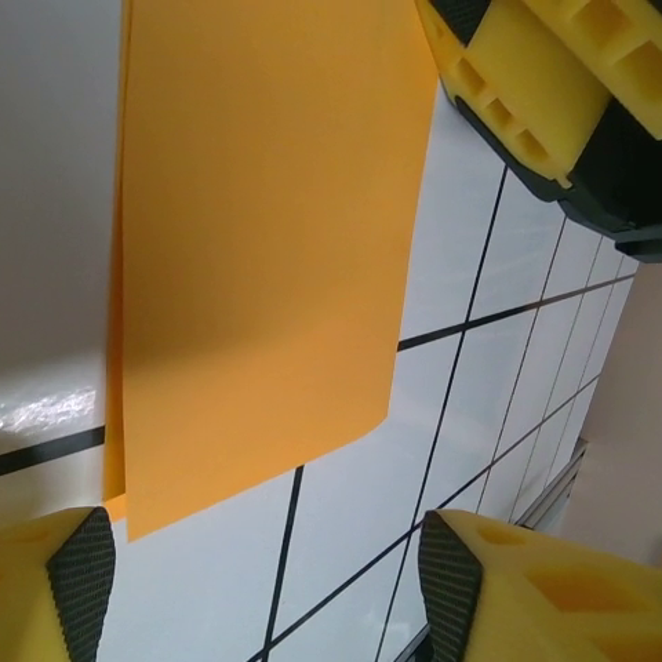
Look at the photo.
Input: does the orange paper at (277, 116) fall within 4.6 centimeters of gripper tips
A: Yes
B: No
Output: B
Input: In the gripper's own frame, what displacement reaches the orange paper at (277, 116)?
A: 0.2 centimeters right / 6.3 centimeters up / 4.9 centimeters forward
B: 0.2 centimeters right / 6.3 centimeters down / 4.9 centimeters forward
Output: A
